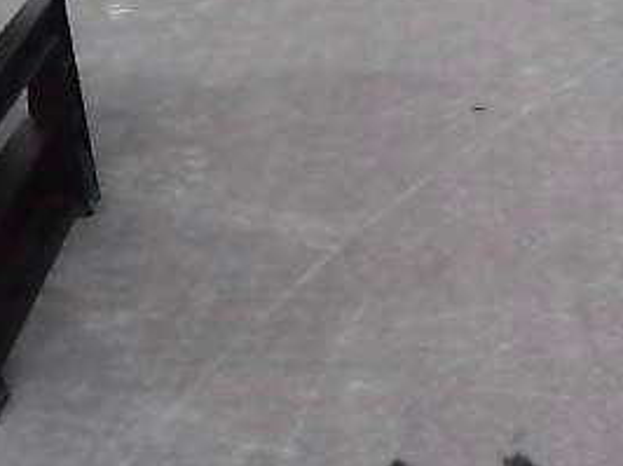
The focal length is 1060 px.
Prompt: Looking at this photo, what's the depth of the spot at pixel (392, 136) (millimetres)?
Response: 431 millimeters

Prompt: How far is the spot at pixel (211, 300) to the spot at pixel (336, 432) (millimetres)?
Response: 72 millimeters

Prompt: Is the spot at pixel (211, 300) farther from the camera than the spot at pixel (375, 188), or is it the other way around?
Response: the spot at pixel (375, 188)

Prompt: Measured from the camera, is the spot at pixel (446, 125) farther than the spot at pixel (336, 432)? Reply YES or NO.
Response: YES

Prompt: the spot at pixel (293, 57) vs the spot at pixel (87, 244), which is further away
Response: the spot at pixel (293, 57)

